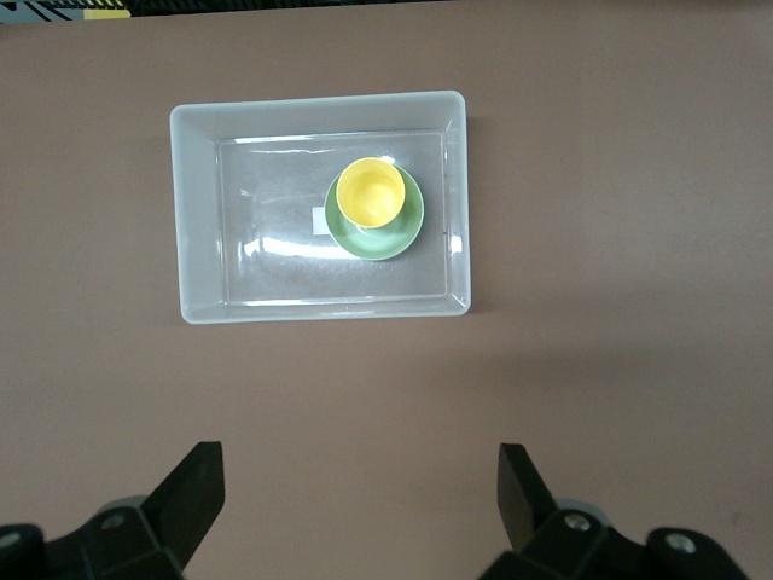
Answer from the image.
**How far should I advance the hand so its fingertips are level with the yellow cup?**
roughly 0.353 meters

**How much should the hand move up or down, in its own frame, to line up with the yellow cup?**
up 0.148 meters

